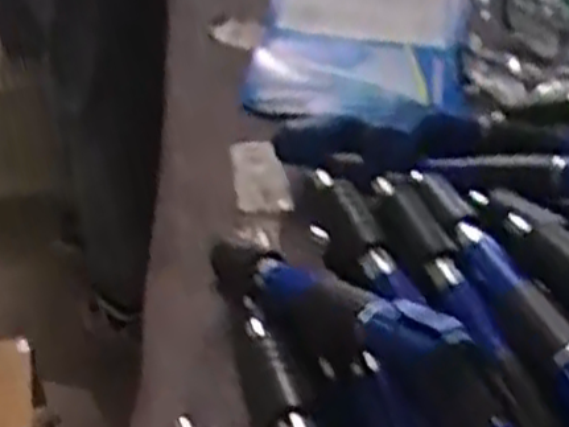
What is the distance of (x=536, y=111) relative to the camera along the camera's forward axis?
872 mm

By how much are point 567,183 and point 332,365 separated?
0.217 metres

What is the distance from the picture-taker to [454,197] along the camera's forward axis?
28.02 inches

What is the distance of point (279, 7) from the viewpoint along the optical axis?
1026 millimetres

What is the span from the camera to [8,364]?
3.451 feet

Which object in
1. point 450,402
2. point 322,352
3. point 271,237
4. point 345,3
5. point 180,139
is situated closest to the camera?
point 450,402

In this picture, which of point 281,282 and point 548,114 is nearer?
point 281,282

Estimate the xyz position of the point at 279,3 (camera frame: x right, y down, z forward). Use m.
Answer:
(-0.006, -0.229, 1.035)

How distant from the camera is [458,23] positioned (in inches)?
40.58

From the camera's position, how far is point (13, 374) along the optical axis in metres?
1.051

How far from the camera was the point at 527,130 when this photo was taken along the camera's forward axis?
82.9 cm

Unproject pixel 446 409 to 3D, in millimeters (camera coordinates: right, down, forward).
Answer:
(89, 107, 514)

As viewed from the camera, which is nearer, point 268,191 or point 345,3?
point 268,191

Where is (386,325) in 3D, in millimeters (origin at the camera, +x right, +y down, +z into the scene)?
(58, 64, 539)

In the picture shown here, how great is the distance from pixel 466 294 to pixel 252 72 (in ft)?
1.300

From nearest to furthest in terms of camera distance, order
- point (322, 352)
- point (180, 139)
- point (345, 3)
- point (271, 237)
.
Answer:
1. point (322, 352)
2. point (271, 237)
3. point (180, 139)
4. point (345, 3)

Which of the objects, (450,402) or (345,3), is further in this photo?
(345,3)

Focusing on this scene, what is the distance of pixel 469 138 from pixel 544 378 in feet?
1.006

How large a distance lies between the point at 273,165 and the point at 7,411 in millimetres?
422

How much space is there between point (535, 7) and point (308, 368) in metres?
0.546

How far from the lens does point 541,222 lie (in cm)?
62.3

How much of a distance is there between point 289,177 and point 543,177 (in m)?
0.222

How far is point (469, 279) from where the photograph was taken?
604mm
